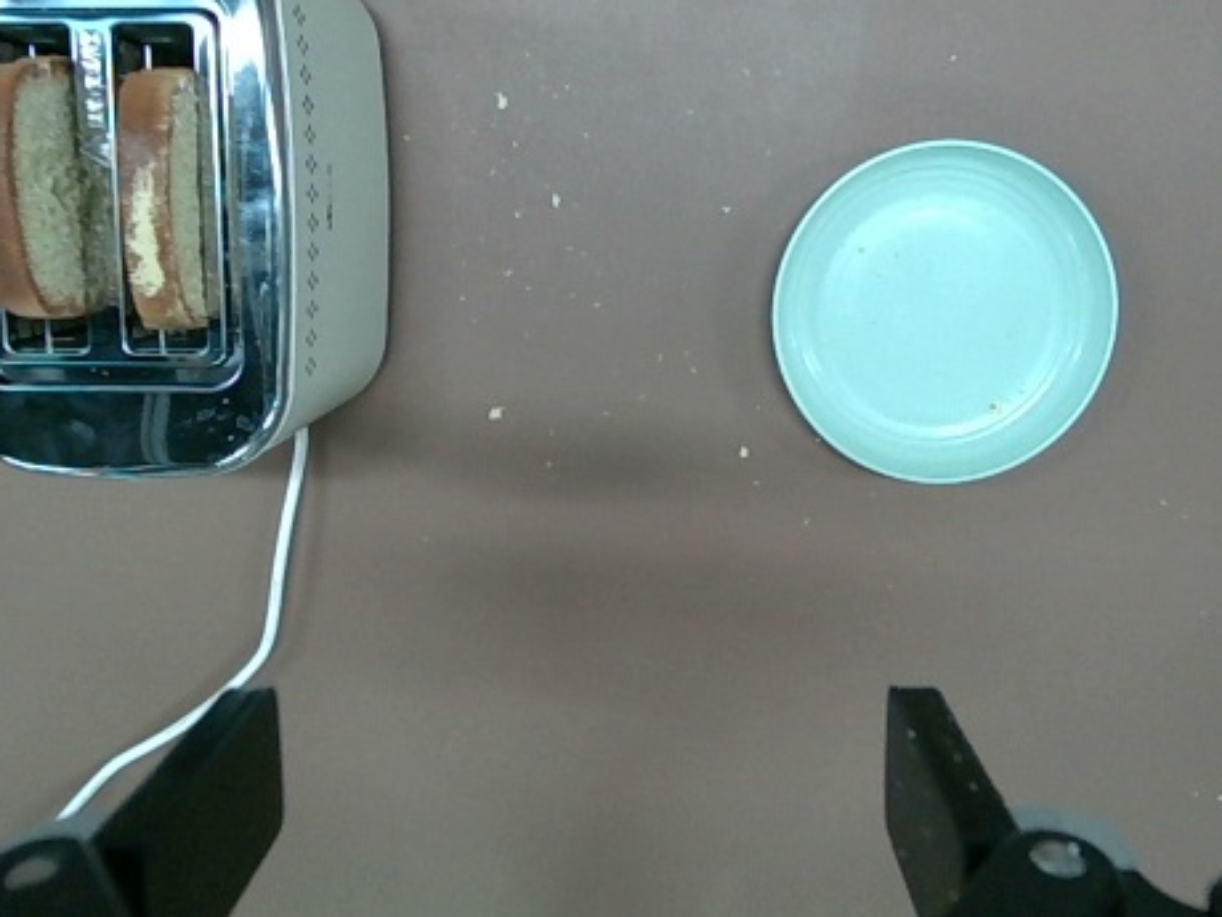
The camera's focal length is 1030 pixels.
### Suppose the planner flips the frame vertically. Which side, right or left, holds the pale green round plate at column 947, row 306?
right

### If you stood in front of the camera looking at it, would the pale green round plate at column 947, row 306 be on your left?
yes

